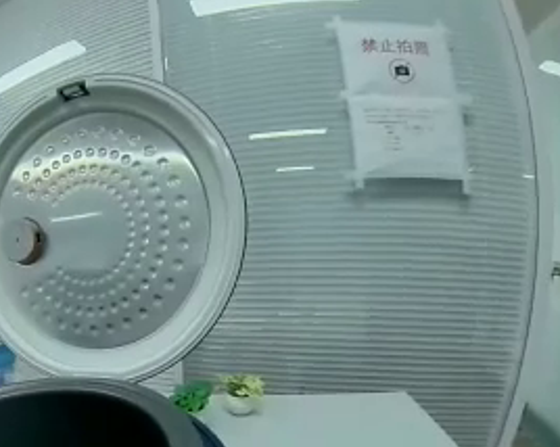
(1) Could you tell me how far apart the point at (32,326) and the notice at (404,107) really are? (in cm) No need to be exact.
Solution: My estimate is 99 cm.
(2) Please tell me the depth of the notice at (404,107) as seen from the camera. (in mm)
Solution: Depth: 924 mm.
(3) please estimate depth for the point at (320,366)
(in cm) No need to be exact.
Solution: 90 cm, roughly.
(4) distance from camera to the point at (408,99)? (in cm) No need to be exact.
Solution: I'd estimate 92 cm.
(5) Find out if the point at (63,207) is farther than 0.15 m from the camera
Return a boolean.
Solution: true
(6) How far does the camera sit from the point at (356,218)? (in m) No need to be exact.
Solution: 0.93 m or so.
